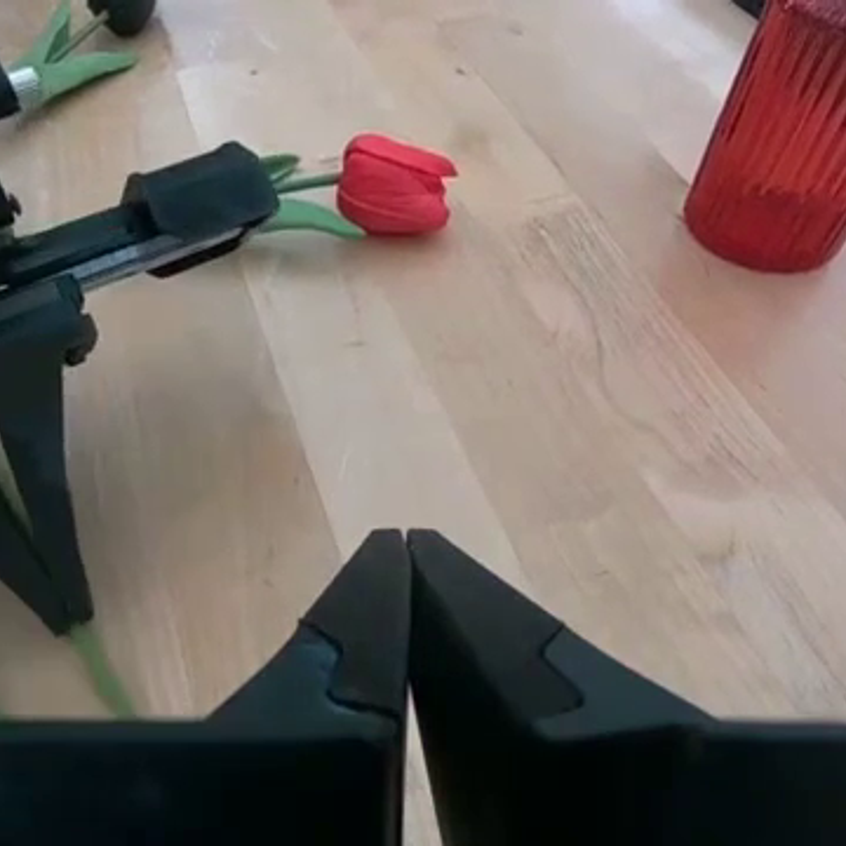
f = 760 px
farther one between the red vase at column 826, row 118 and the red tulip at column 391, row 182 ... The red tulip
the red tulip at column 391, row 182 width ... 0.04 m
